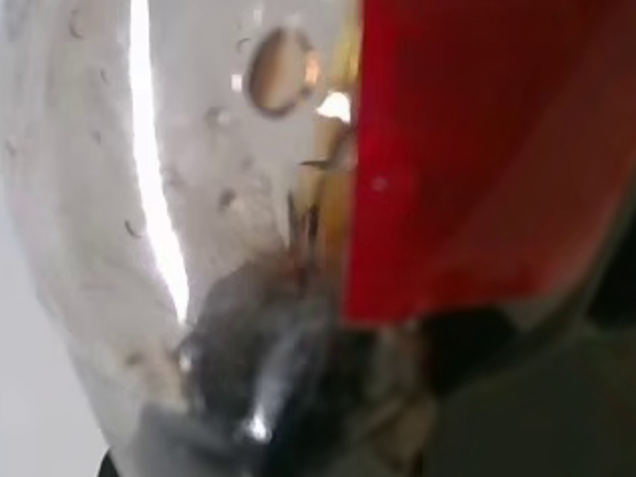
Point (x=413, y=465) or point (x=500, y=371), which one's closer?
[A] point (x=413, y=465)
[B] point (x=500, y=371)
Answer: [A] point (x=413, y=465)
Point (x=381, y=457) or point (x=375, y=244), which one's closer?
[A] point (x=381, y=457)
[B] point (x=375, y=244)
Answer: [A] point (x=381, y=457)
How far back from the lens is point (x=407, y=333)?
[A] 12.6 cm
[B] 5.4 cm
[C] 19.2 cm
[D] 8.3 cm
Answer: [D] 8.3 cm
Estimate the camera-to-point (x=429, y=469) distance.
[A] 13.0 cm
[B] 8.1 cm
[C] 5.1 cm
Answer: [B] 8.1 cm
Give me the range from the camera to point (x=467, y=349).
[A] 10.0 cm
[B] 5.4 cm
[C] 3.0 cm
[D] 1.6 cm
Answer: [A] 10.0 cm
